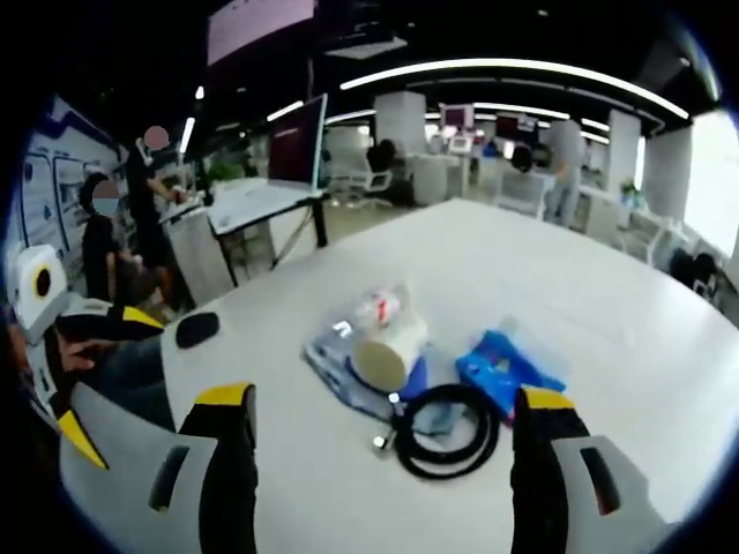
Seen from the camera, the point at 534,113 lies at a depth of 3834 mm.
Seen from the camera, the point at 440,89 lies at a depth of 4473 mm.
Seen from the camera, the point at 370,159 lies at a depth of 3051 mm.
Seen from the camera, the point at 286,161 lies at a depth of 599 mm.
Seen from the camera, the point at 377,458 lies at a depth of 199 mm.
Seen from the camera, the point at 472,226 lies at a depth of 728 mm.
